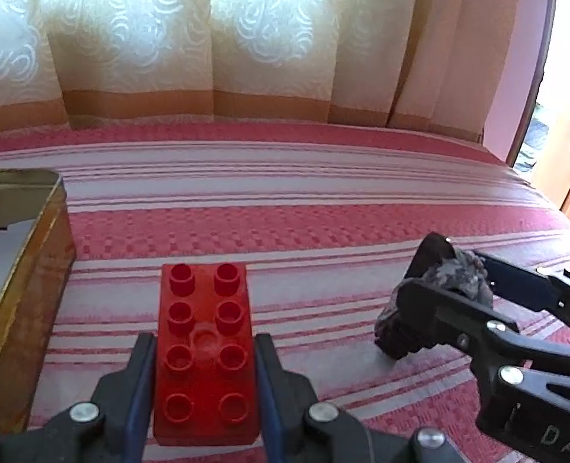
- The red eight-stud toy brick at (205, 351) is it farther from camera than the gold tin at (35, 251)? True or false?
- false
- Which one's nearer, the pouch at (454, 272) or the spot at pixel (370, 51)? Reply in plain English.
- The pouch at (454, 272) is closer.
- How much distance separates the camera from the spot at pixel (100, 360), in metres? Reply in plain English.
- About 0.144 metres from the camera.
